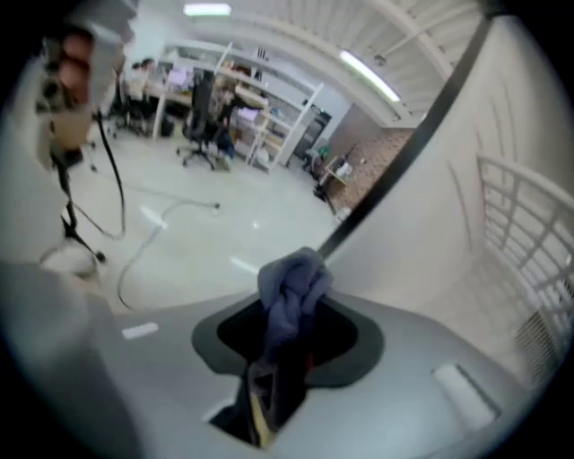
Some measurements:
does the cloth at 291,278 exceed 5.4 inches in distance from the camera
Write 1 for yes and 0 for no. 0
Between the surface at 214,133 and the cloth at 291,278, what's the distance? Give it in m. 2.122 meters.
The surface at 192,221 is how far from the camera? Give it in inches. 41.7 inches.
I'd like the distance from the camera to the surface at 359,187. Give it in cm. 267.2 centimeters.
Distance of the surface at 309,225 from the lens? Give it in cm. 208.2 centimeters.
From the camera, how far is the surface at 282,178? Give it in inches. 112.8 inches.
